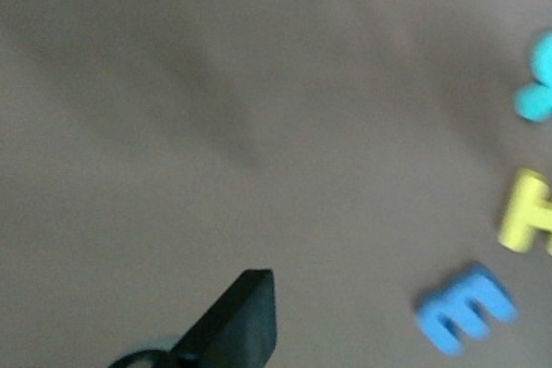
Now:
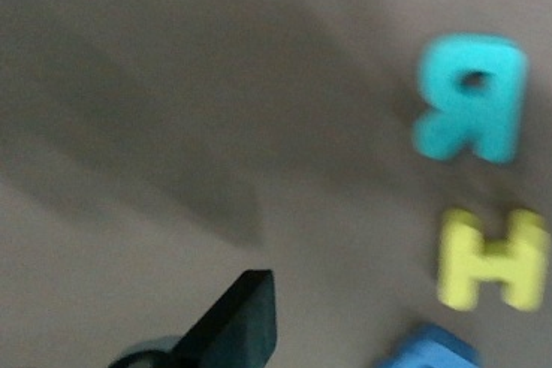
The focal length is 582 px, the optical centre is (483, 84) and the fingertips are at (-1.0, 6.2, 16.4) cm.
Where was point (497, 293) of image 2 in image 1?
[546, 243]
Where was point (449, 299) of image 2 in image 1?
[507, 240]
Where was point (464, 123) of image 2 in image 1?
out of view
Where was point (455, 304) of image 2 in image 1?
[511, 245]
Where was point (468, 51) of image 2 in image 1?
out of view
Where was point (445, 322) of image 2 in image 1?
[495, 262]
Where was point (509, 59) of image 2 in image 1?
out of view
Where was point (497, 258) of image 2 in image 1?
out of view
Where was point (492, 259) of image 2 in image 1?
[549, 212]
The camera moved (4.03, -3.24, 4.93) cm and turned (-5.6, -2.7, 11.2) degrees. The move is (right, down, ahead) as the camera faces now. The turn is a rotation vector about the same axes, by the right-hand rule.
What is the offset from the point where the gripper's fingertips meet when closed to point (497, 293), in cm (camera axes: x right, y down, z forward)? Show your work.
Match in image 1: (546, 243)
Lens distortion: small
With the camera's turn undone = (546, 243) rotated by (5.6, 2.7, -11.2) degrees = (596, 167)
Parallax in y = 167 - 293 = -126 px
Pixels from centre = 167 - 84 = 83 px
Depth = (focal length × move down - pixels from centre × move ahead) / parallax = (582 × (-3.24) - 83 × 4.93) / (-126) = (-1885.68 - 409.19) / (-126) = -2294.87 / (-126) = 18.2 cm
Right of the camera = (x - centre x) × depth / focal length = (497 - 483) × 18.2 / 582 = 0.4 cm
Down from the camera = (y - centre y) × depth / focal length = (293 - 84) × 18.2 / 582 = 6.5 cm
From the fingertips = (right, down, depth) - fingertips = (0.4, 6.5, 18.2) - (-1.0, 6.2, 16.4) = (1.4, 0.3, 1.8) cm
Between the fingers? no
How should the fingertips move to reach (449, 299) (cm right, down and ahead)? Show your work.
Match in image 1: (507, 240)
Lens distortion: small
With the camera's turn undone = (507, 240) rotated by (5.6, 2.7, -11.2) degrees = (558, 171)
Parallax in y = 171 - 299 = -128 px
Pixels from centre = 171 - 84 = 87 px
Depth = (focal length × move down - pixels from centre × move ahead) / parallax = (582 × (-3.24) - 87 × 4.93) / (-128) = (-1885.68 - 428.91) / (-128) = -2314.59 / (-128) = 18.1 cm
Right of the camera = (x - centre x) × depth / focal length = (449 - 483) × 18.1 / 582 = -1.1 cm
Down from the camera = (y - centre y) × depth / focal length = (299 - 84) × 18.1 / 582 = 6.7 cm
From the fingertips = (right, down, depth) - fingertips = (-1.1, 6.7, 18.1) - (-1.0, 6.2, 16.4) = (-0.1, 0.5, 1.7) cm
Between the fingers? no
